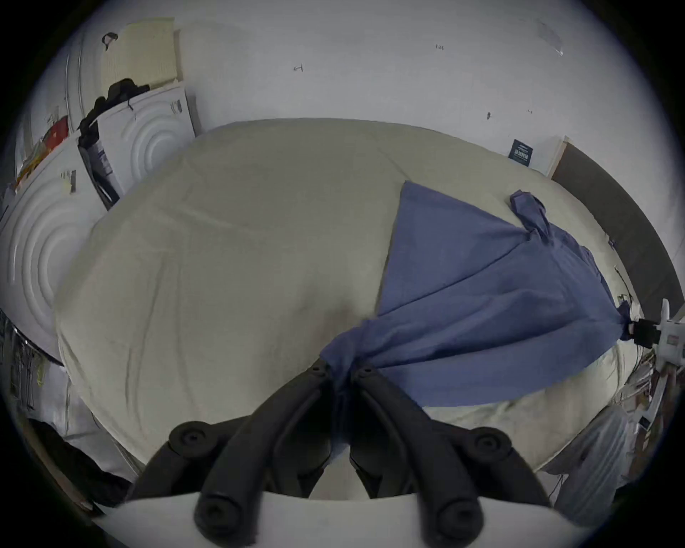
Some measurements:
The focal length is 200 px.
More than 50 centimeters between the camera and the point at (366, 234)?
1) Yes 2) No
2
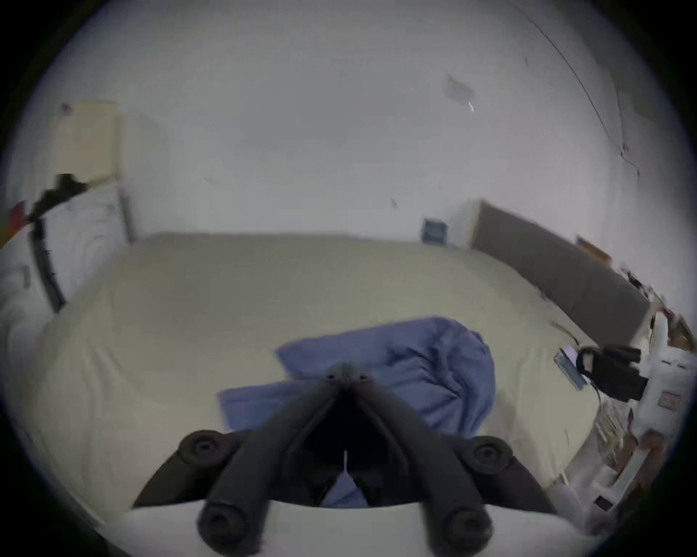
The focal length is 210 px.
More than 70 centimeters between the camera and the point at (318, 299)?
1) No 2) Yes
1
